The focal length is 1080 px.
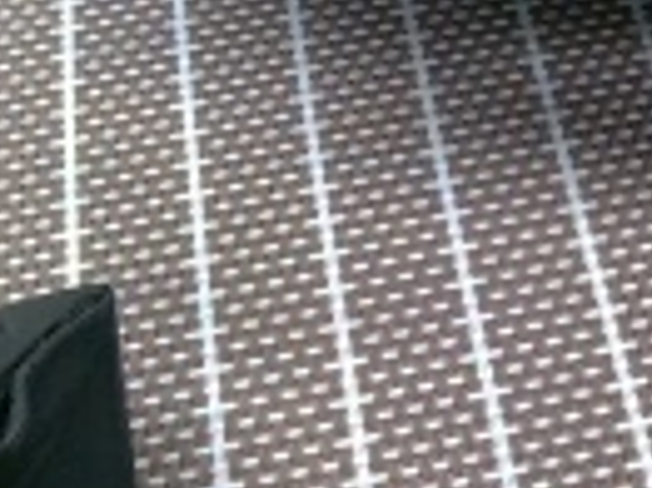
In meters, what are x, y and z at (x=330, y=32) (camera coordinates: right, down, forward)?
(0.001, -0.024, 0.125)

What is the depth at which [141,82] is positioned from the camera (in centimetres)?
12.6

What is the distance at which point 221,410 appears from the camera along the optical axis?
0.105 m

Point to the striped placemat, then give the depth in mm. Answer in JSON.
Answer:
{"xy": [530, 296], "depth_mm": 105}

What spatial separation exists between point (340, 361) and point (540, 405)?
2.0 cm

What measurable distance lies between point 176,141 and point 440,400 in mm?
42

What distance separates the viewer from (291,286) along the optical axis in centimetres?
11.1

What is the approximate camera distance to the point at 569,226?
0.355 ft

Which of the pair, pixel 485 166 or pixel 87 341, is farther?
pixel 485 166

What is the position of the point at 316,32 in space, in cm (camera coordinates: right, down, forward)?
(-0.1, -2.4, 12.6)

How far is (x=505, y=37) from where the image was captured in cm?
12.1

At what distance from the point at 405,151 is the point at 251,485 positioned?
0.038 meters

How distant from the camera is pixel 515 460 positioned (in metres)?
0.098

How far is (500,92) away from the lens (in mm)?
118

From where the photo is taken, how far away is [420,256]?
4.32 inches

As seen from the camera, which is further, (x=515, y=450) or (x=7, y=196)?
(x=7, y=196)
